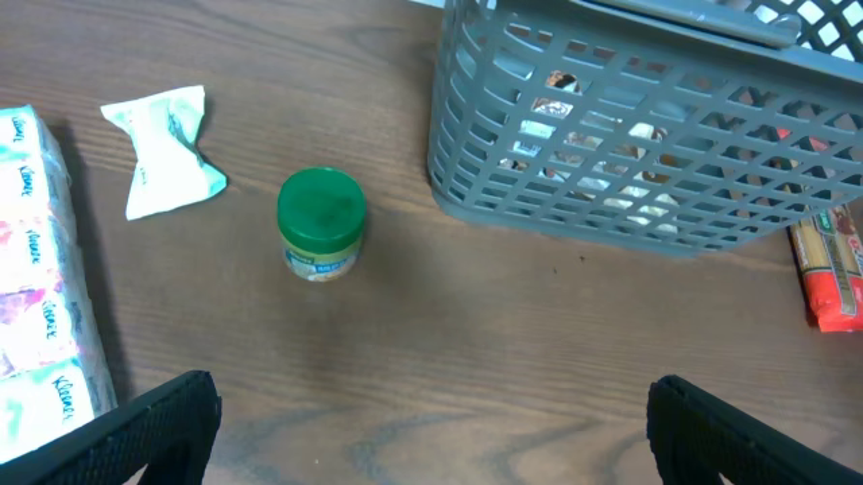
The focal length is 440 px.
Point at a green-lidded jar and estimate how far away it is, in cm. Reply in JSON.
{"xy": [321, 200], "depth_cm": 33.1}
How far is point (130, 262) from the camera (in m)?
0.355
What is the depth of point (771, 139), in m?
0.311
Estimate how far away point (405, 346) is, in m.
0.378
